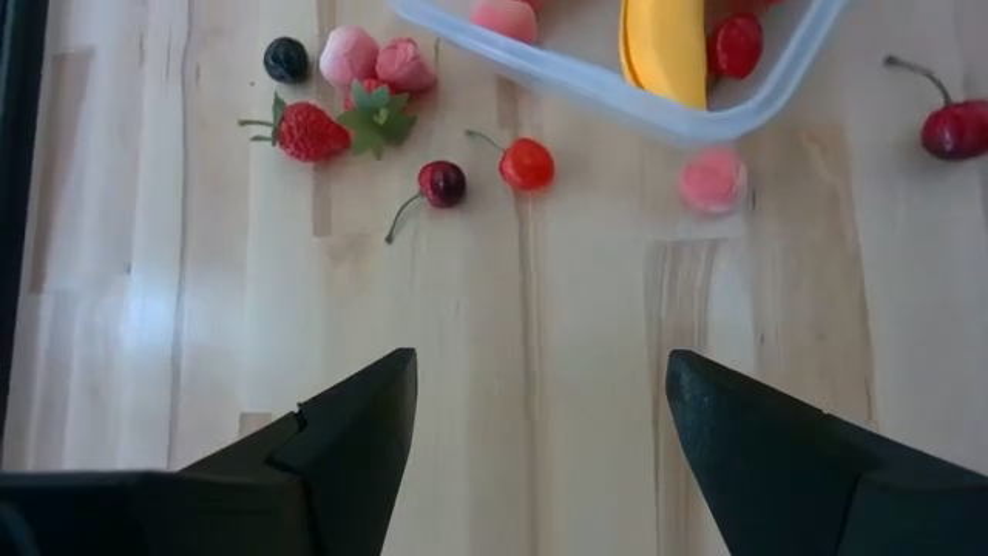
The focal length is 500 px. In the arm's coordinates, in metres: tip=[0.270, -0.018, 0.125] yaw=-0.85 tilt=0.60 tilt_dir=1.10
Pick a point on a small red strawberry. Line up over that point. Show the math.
Small red strawberry: at (307, 132)
Spot straight below the gripper: (591, 378)
Offset right in the image ≈ -0.138 m
Offset up in the image ≈ 0.126 m
Image right, in the arm's axes = (cos(yaw), sin(yaw)) = (cos(-0.85), sin(-0.85)) = (0.660, -0.751)
Image up, in the arm's axes = (-sin(yaw), cos(yaw)) = (0.751, 0.660)
Move = offset right × image right + offset up × image up = -0.138 × (0.660, -0.751) + 0.126 × (0.751, 0.660) = (0.004, 0.187) m
Goal = tip + move = (0.270, -0.018) + (0.004, 0.187) = (0.274, 0.169) m
Distance to move = √(0.004² + 0.187²) = 0.187 m
Lined up before moving (within 0.02 m)? 0.187 ≥ 0.02, so no
